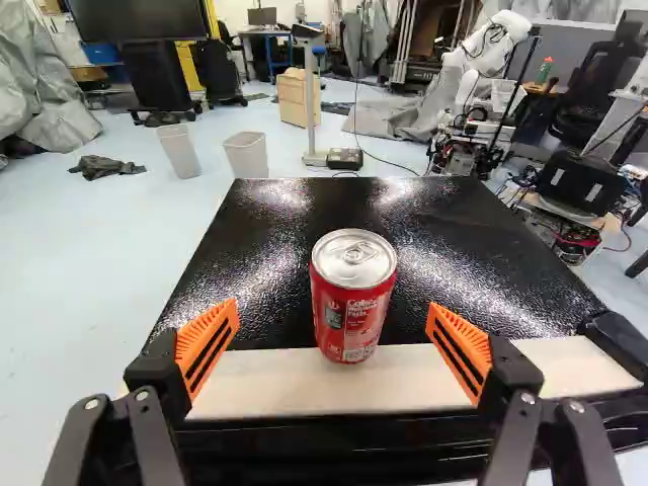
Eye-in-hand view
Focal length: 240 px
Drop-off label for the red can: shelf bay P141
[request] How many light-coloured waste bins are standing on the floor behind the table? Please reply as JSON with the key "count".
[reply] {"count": 2}
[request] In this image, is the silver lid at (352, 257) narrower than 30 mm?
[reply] no
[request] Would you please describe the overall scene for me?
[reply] A gripper with orange ribbed fingers faces a red drink can on a table with a shiny black surface. Behind it is a busy workshop or lab with a pale floor, bins, a wooden drawer unit, chairs and a screen. On the right there is a white robot arm along with assorted equipment and cables.
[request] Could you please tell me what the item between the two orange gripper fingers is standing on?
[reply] The red drink can is standing on a table, at the pale strip along its near edge.
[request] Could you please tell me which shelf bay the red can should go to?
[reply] The red can should go to shelf bay P141.
